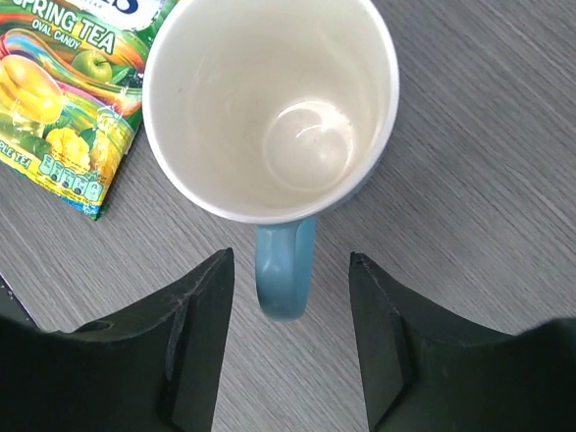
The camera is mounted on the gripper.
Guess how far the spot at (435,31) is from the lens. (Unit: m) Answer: ~0.203m
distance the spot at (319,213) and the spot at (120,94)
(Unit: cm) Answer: ~16.2cm
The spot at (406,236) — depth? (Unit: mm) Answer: ~206mm
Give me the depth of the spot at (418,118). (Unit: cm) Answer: ~20.5cm
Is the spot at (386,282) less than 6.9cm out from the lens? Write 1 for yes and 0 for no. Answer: 0
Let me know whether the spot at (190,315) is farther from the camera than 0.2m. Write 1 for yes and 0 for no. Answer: 0
